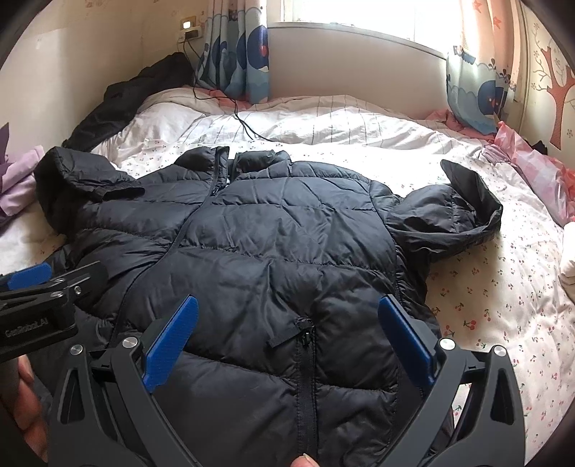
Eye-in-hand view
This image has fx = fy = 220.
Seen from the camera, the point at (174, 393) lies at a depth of 11.3 cm.
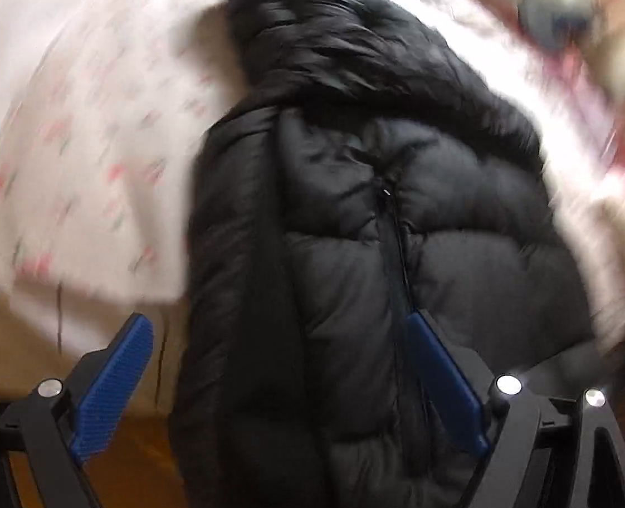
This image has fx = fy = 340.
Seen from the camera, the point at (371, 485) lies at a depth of 13.1 cm.
